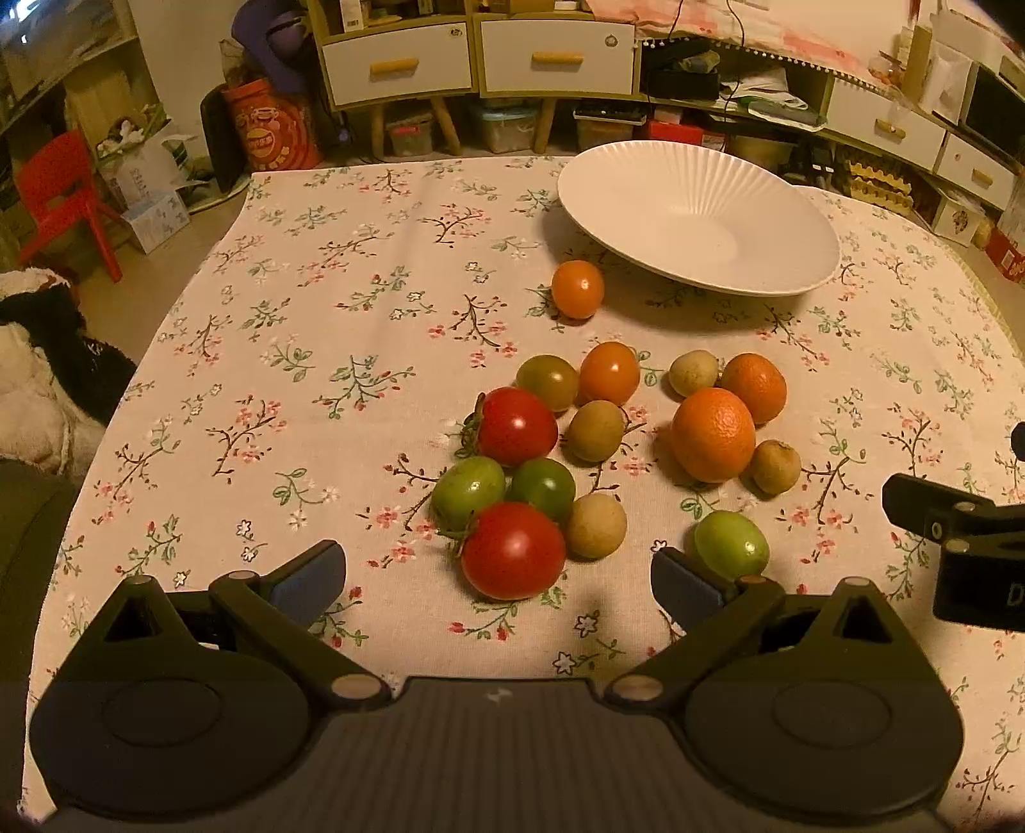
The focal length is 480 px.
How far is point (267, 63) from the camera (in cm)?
85.3
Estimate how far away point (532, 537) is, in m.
0.175
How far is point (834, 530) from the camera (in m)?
0.190
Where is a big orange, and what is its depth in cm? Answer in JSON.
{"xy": [713, 434], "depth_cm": 19.1}
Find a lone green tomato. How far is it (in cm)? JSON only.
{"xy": [732, 543], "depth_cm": 17.5}
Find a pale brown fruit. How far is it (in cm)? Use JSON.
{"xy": [596, 525], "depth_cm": 18.7}
